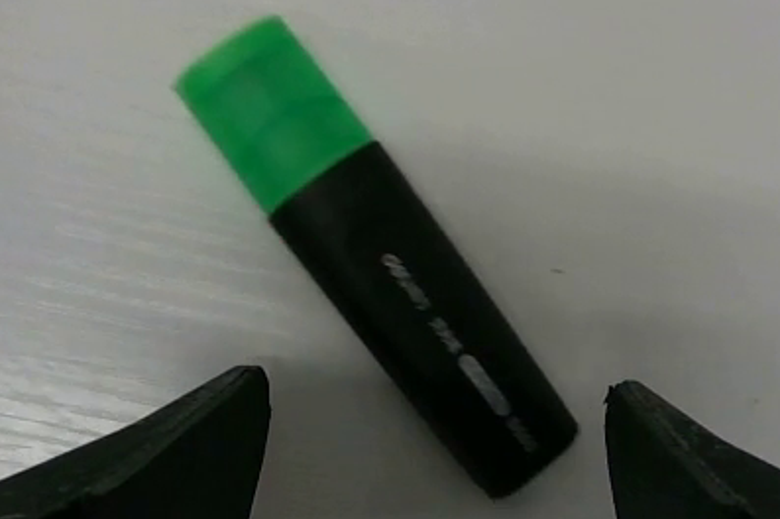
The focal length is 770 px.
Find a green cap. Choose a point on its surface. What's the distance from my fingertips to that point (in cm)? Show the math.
Where the fingertips would meet: at (432, 392), depth ≈ 14.9 cm
Green cap: at (260, 97), depth ≈ 15.1 cm
Forward = object depth - fingertip depth = 15.1 - 14.9 = 0.2 cm
Right of the fingertips ≈ -3.4 cm
Down from the fingertips ≈ -5.8 cm
Distance = √(forward² + right² + down²) = √(0.2² + (-3.4)² + (-5.8)²) = 6.7 cm
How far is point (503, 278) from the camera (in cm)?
16.9
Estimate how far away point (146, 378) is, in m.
0.157
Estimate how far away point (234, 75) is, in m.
0.151
